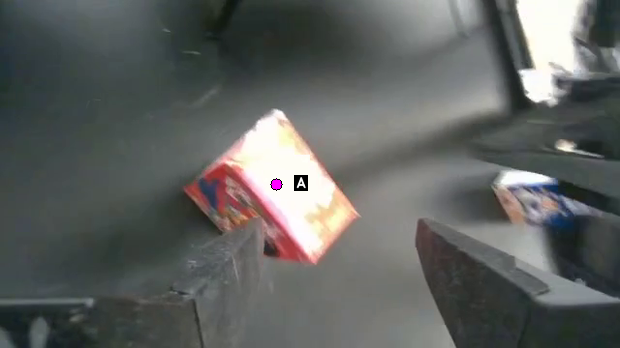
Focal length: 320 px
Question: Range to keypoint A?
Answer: 15.7 centimetres

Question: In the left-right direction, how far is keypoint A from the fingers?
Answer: left: 2.8 centimetres

